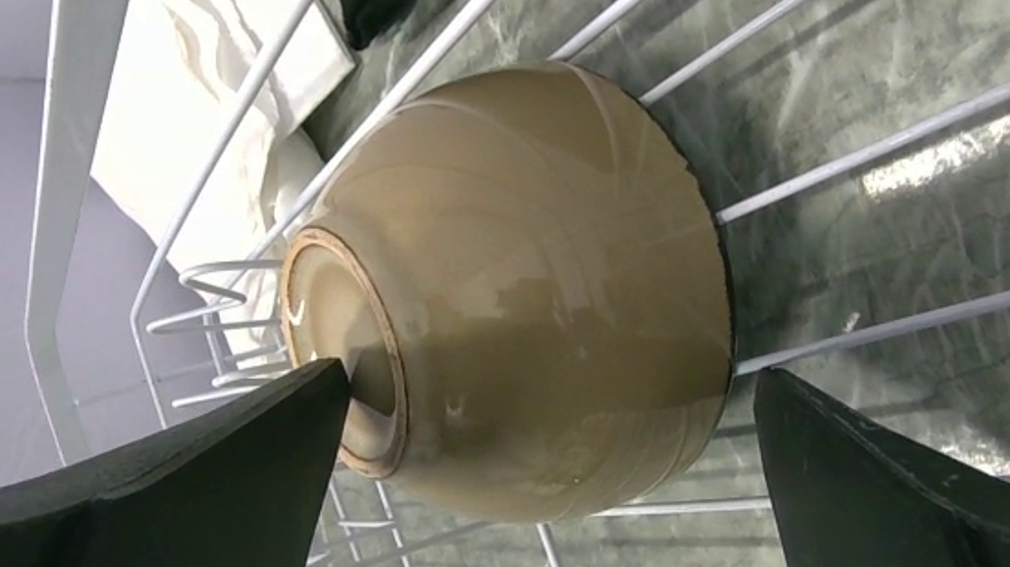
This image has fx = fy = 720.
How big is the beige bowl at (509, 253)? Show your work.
True size ≈ 9.5 cm
Edges: (436, 90), (578, 515)
Apparent size = √((578 − 436)² + (515 − 90)²) = 448 px
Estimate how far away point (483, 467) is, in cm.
13.8
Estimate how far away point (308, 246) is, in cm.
14.8
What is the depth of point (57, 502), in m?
0.071
